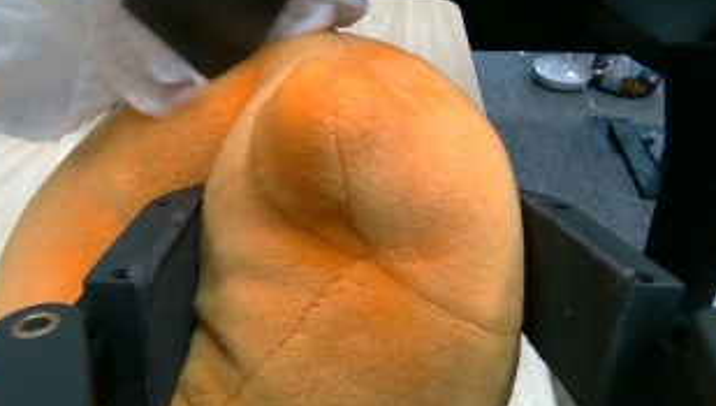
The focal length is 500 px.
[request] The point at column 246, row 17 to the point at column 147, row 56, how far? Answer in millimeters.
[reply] 19 mm
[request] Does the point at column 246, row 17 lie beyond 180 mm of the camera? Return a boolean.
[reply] false
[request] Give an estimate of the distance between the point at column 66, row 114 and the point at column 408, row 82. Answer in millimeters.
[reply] 63 mm
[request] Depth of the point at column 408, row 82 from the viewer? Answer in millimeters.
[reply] 77 mm
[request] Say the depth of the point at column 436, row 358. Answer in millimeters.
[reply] 72 mm
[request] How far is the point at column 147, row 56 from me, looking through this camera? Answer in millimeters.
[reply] 86 mm
